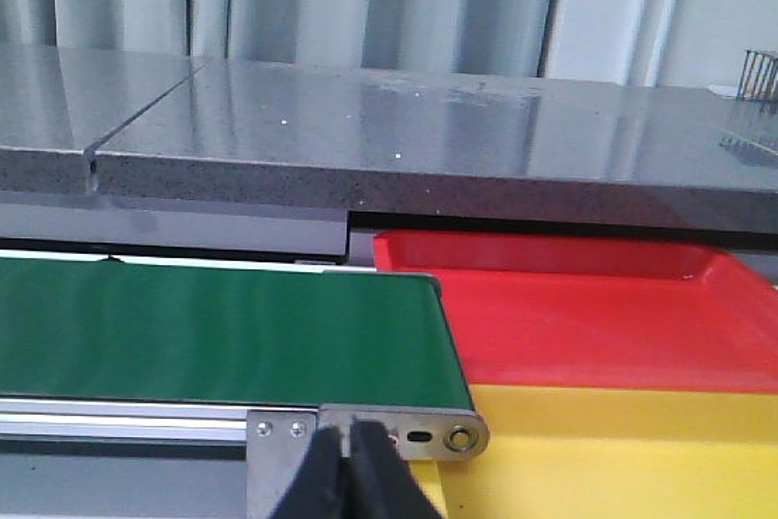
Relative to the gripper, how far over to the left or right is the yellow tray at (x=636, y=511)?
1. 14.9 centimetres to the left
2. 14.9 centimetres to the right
2

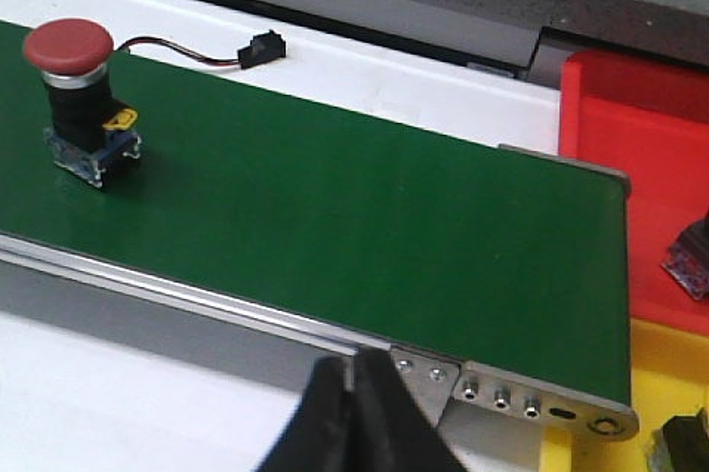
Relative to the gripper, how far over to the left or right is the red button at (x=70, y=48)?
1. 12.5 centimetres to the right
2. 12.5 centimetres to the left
2

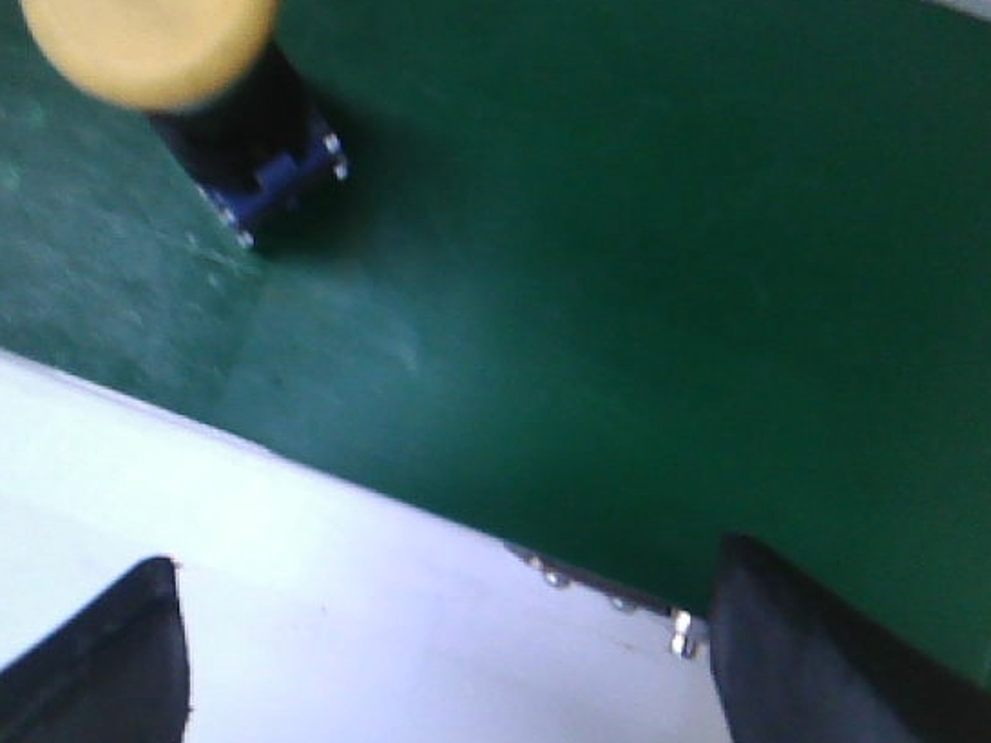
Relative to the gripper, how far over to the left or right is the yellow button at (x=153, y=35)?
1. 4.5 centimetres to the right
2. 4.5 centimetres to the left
2

